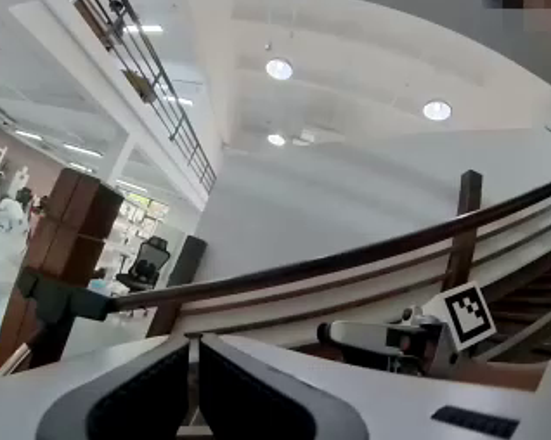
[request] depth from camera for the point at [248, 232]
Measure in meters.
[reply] 2.078 meters
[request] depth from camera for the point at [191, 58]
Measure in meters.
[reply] 3.878 meters
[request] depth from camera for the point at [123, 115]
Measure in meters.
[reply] 2.981 meters
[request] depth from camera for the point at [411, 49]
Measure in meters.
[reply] 3.737 meters
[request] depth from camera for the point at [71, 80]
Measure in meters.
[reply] 2.015 meters
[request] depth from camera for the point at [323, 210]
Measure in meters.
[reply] 2.119 meters
